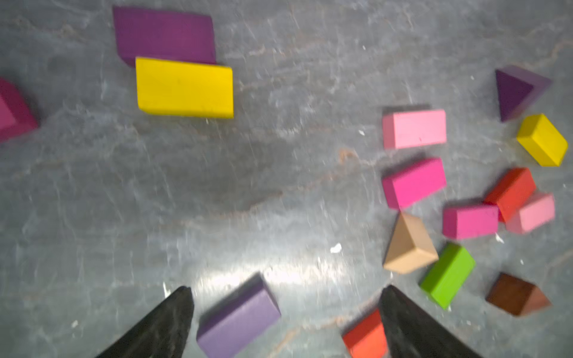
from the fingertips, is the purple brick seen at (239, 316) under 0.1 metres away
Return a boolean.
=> true
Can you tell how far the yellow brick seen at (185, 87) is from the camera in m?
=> 0.136
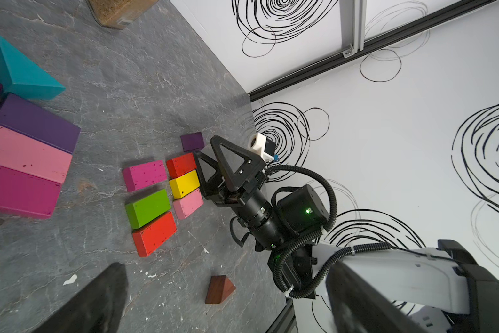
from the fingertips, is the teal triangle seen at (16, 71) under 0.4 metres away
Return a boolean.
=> true
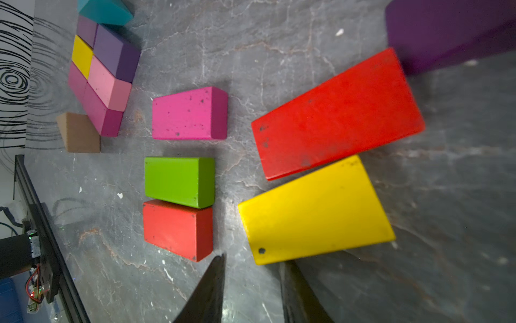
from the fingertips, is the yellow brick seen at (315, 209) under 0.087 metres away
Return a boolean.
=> true
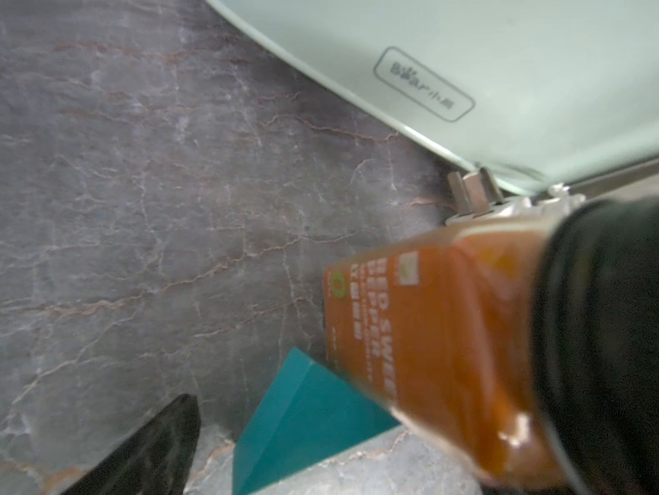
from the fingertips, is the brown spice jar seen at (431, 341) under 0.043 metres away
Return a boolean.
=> false
